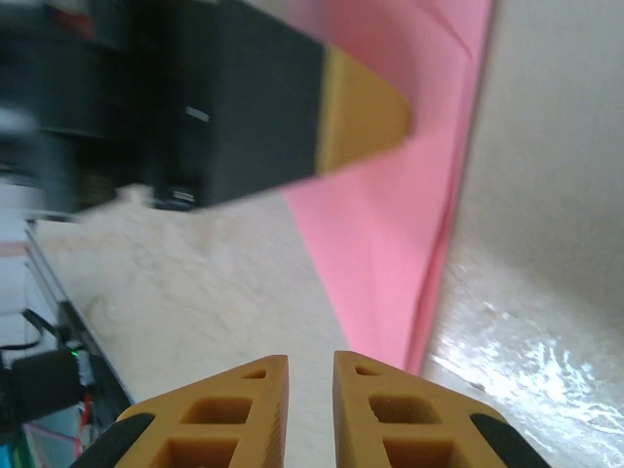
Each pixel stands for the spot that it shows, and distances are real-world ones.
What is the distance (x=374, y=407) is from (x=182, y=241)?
0.21 metres

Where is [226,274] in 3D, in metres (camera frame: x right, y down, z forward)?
(-0.049, 0.025, 0.226)

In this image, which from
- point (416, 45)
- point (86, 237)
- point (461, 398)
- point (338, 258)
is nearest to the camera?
point (461, 398)

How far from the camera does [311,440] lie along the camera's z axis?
187 mm

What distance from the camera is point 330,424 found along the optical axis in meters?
0.18

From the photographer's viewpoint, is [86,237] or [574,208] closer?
[574,208]

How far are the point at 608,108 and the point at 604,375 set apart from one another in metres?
0.07

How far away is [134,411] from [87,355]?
1.315 ft

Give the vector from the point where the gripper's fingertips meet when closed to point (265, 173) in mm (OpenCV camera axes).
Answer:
(-14, -51, 18)

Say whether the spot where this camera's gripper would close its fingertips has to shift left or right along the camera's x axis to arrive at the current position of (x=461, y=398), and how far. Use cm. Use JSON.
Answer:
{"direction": "right", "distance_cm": 2.7}

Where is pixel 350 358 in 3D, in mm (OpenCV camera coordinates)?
(9, 29, 86)

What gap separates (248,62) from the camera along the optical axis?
0.10m

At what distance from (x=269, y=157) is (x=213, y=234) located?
0.437ft

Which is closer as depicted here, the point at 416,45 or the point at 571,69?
the point at 571,69

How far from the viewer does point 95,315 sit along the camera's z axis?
0.40 m

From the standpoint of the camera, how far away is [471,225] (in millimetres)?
126

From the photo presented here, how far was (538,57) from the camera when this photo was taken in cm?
10.9

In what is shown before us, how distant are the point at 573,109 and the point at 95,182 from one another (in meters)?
0.13

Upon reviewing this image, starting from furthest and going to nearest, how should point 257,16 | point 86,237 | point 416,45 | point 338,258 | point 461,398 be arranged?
1. point 86,237
2. point 338,258
3. point 416,45
4. point 257,16
5. point 461,398

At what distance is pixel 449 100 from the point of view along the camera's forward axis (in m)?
0.13

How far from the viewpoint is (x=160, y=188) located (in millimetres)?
118

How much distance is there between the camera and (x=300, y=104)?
10.6 centimetres

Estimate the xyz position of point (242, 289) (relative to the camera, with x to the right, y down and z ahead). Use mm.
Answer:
(-38, 32, 217)

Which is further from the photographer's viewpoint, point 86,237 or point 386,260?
point 86,237

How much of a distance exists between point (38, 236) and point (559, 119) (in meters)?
0.65

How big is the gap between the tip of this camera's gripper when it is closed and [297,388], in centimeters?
10.7

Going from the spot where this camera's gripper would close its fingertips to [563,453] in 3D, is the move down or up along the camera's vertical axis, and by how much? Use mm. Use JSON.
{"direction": "down", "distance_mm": 32}
